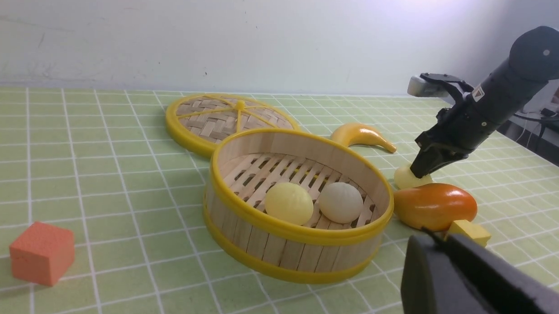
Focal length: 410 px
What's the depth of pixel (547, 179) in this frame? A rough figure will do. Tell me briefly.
831 mm from the camera.
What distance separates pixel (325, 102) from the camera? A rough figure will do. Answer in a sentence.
The camera is 916 mm from pixel (325, 102).
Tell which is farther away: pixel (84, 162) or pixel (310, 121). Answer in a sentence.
Pixel (310, 121) is farther.
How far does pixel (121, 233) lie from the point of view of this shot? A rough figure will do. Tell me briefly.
Somewhere near 417 mm.
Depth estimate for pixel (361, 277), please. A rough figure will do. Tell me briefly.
About 444 mm.
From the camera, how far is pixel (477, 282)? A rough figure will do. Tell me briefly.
Close to 92 mm.
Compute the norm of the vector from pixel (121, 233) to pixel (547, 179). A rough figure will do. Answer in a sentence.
That's roughly 817 mm.
